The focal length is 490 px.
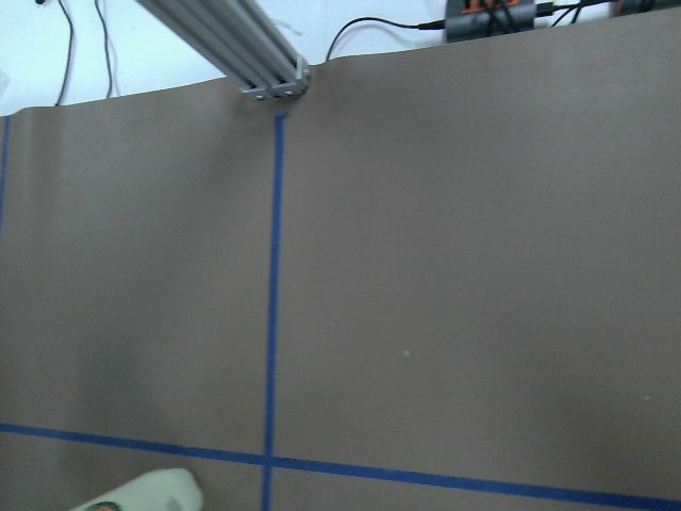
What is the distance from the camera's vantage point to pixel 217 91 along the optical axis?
18.37 inches

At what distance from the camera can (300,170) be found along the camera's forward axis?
44.1cm

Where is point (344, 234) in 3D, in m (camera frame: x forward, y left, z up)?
(0.427, -0.003, 0.016)

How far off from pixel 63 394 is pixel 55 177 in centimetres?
21.4

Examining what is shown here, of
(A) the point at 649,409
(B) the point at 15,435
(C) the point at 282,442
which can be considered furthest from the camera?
(B) the point at 15,435

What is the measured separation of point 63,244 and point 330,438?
32.0 centimetres

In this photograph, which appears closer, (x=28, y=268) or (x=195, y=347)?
(x=195, y=347)

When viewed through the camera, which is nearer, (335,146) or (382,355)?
(382,355)

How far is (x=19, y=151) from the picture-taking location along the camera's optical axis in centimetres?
50.7

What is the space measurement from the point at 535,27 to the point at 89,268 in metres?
0.474

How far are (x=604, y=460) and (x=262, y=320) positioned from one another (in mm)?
292

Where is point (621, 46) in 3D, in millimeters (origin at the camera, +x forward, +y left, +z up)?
(396, -227, 168)

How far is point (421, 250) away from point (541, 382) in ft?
0.455

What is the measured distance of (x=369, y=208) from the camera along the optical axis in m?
0.425

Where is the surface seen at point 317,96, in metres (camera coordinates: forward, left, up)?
(0.445, 0.021, 0.143)

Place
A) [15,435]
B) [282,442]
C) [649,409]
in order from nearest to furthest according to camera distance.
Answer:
[649,409]
[282,442]
[15,435]

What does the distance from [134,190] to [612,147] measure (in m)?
0.424

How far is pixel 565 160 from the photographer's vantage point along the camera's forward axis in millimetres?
396

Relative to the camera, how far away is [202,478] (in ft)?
1.413

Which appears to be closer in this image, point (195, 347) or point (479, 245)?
point (479, 245)

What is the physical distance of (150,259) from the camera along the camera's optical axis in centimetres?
46.3

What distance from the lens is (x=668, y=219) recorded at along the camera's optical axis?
376 millimetres

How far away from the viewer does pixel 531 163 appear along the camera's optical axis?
401mm
